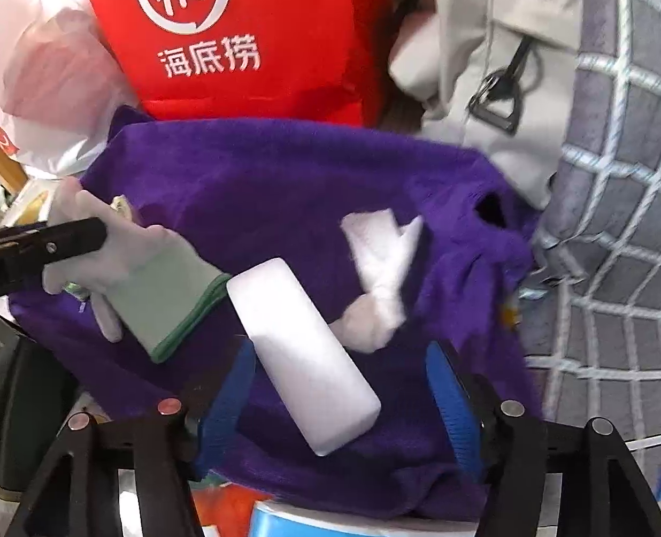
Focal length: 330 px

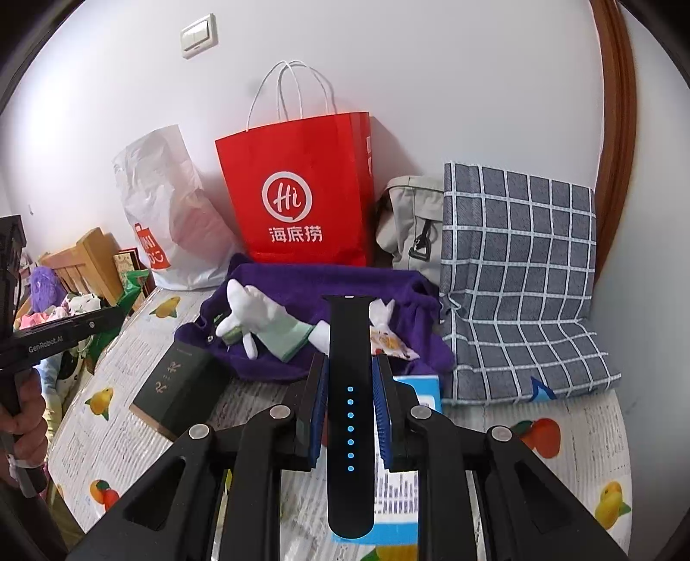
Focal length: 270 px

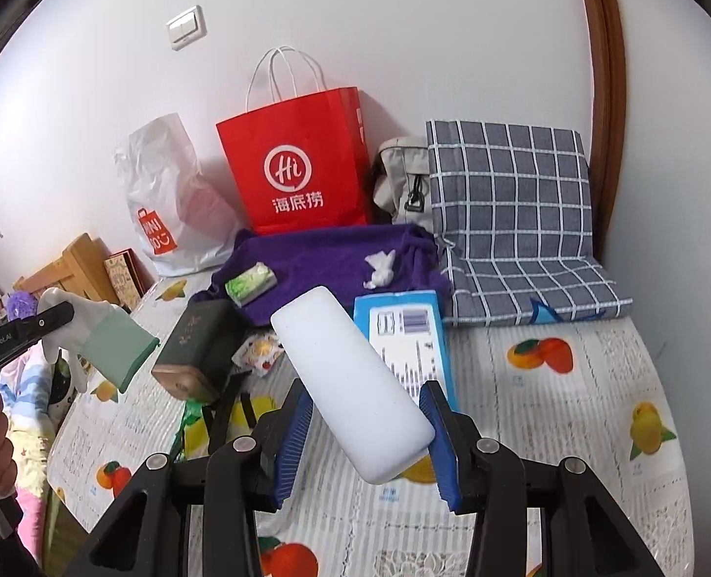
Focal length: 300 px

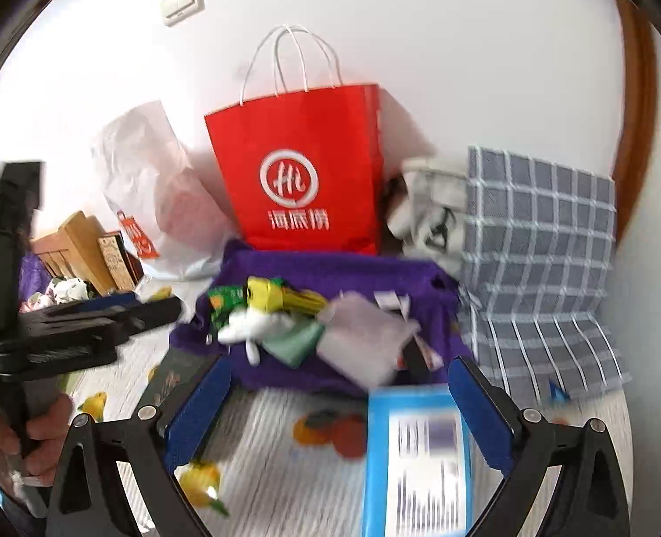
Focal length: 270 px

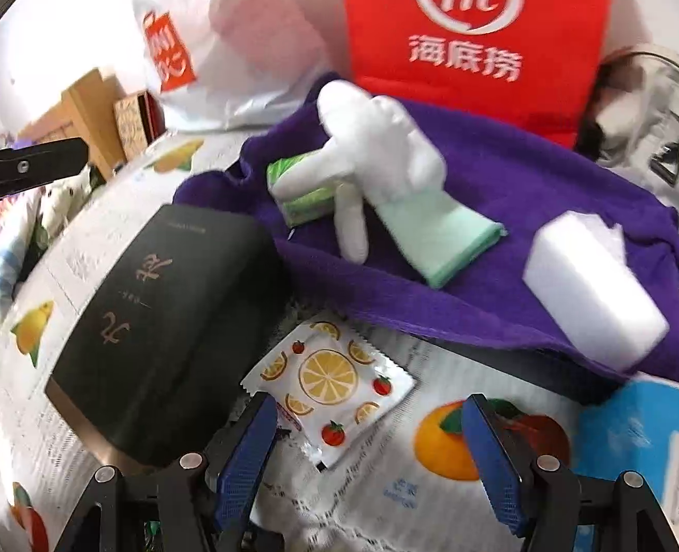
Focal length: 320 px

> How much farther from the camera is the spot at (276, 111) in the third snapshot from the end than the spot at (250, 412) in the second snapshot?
0.134 m
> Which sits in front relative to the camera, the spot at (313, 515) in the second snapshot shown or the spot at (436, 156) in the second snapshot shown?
the spot at (313, 515) in the second snapshot shown
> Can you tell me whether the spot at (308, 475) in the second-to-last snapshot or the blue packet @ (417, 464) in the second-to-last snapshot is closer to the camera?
the blue packet @ (417, 464) in the second-to-last snapshot
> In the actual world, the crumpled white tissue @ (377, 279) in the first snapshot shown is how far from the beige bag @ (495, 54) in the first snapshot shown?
0.150 m
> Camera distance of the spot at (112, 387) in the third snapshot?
0.360 m
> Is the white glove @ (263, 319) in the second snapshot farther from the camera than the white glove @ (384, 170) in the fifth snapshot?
yes
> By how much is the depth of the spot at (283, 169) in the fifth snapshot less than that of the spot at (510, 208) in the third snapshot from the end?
0.174 m
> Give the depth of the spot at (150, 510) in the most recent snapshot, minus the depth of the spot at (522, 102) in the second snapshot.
-0.238 m
